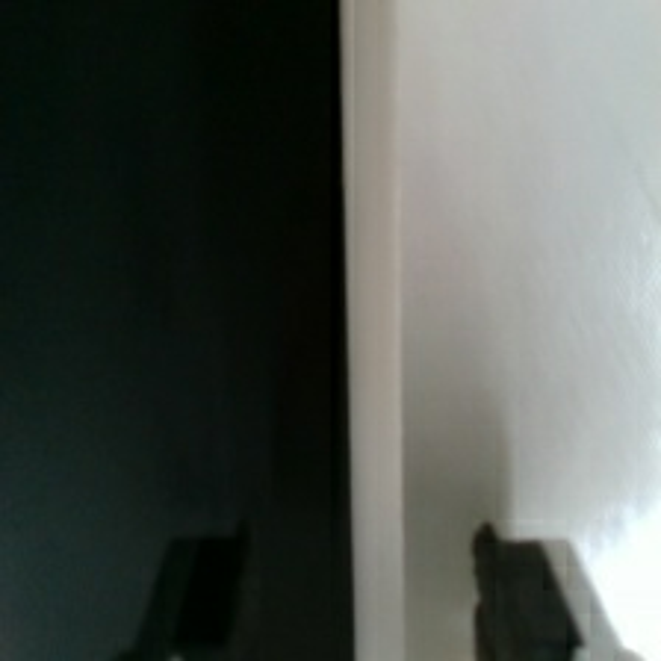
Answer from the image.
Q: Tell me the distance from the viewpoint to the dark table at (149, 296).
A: Approx. 8.6 cm
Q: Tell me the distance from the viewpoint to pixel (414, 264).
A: Approx. 8.2 cm
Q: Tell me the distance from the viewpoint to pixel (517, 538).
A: Approx. 8.8 cm
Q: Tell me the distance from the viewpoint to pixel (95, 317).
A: Approx. 8.7 cm
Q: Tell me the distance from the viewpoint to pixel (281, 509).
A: Approx. 9.1 cm
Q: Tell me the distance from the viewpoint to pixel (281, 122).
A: Approx. 8.2 cm
